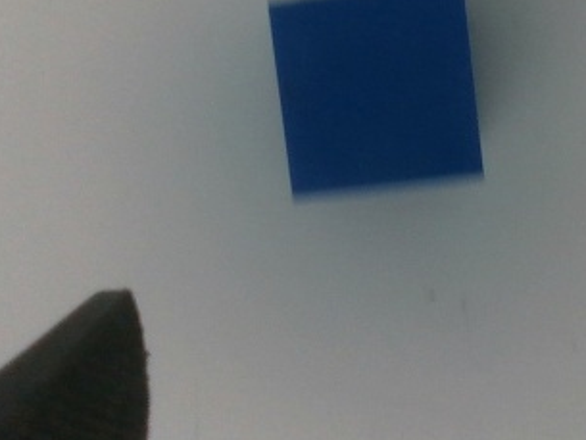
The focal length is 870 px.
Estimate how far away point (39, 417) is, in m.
0.087
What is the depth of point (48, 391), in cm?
8.9
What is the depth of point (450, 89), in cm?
21.6
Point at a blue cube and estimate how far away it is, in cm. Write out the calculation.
Location: (373, 45)
Edge pixels: (281, 98), (472, 76)
Size in pixels = √((472 − 281)² + (98 − 76)²) = 192 px
True size ≈ 4.8 cm
Distance from the camera = focal length × true size / size in pixels = 870 × 4.8 / 192 = 21.8 cm
